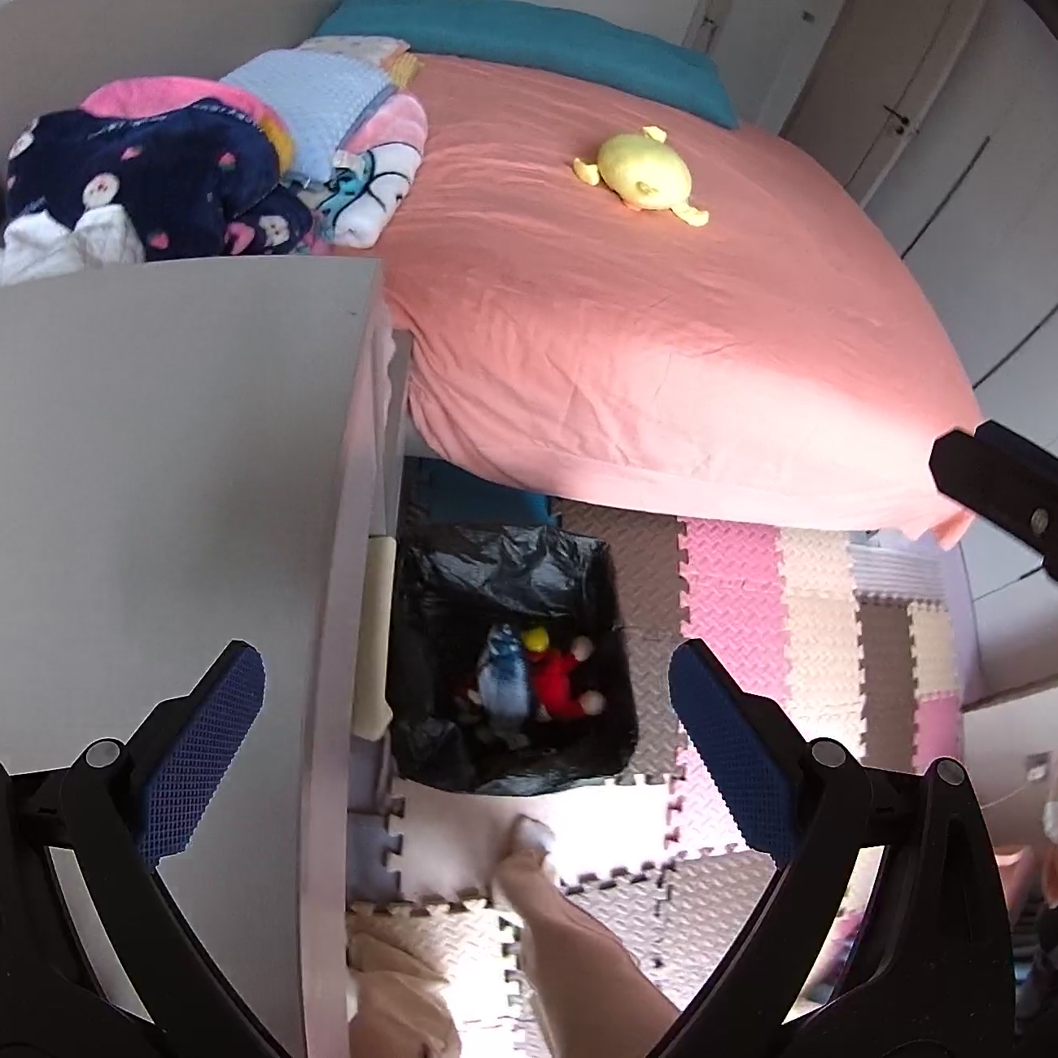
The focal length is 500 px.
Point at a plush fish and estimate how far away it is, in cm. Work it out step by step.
Position in the image: (504, 681)
Endpoints: (477, 692), (528, 682)
Span in the image = √((528 − 477)² + (692 − 682)²) = 52 px
Physical span ≈ 7.8 cm
Depth = focal length × physical span ÷ span in the image = 500 × 7.8 ÷ 52 = 75.0 cm
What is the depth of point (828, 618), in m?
0.988
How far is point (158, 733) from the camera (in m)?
0.070
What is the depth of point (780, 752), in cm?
6.6
